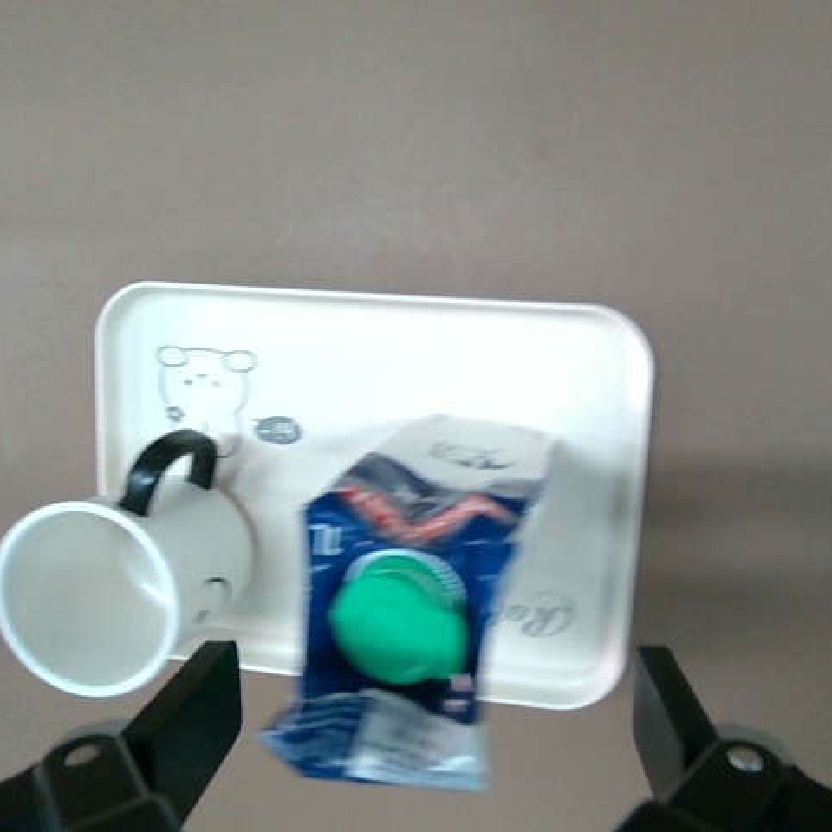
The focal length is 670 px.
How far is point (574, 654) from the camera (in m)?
0.367
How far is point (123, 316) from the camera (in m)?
0.383
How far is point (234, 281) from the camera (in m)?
0.377
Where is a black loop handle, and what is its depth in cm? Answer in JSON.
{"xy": [181, 442], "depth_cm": 33.8}
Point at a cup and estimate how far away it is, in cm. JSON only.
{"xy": [104, 581], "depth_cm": 37.4}
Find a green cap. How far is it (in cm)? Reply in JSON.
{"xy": [397, 619], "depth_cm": 17.4}
